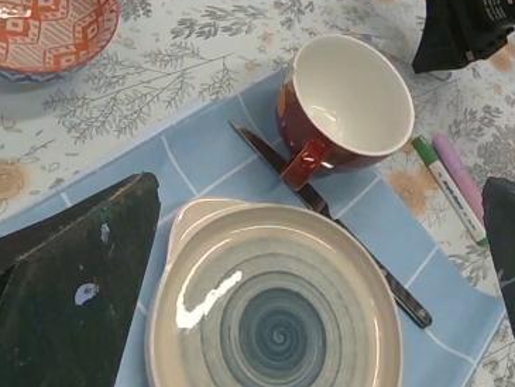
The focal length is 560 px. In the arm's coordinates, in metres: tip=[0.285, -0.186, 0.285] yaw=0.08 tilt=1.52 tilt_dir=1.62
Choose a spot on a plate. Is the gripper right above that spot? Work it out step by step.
Plate: pixel (274, 335)
Going straight down, the gripper lands at: (119, 374)
Error right in the picture ≈ 0.096 m
Error up in the picture ≈ 0.035 m
Picture right, in the arm's axes = (cos(yaw), sin(yaw)) = (cos(0.08), sin(0.08)) = (0.997, 0.080)
Picture up, in the arm's axes = (-sin(yaw), cos(yaw)) = (-0.080, 0.997)
Move = error right · picture right + error up · picture up = 0.096 · (0.997, 0.080) + 0.035 · (-0.080, 0.997) = (0.093, 0.043) m
New position = tip + move = (0.285, -0.186) + (0.093, 0.043) = (0.378, -0.143) m
Distance to move = √(0.093² + 0.043²) = 0.102 m
Lined up (within 0.02 m)? 0.102 ≥ 0.02, so no
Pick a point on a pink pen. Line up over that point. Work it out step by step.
Pink pen: pixel (443, 146)
Going straight down, the gripper lands at: (119, 374)
Error right in the picture ≈ 0.259 m
Error up in the picture ≈ 0.235 m
Picture right, in the arm's axes = (cos(yaw), sin(yaw)) = (cos(0.08), sin(0.08)) = (0.997, 0.080)
Picture up, in the arm's axes = (-sin(yaw), cos(yaw)) = (-0.080, 0.997)
Move = error right · picture right + error up · picture up = 0.259 · (0.997, 0.080) + 0.235 · (-0.080, 0.997) = (0.239, 0.255) m
New position = tip + move = (0.285, -0.186) + (0.239, 0.255) = (0.524, 0.069) m
Distance to move = √(0.239² + 0.255²) = 0.349 m
Lined up already (within 0.02 m)? 0.349 ≥ 0.02, so no
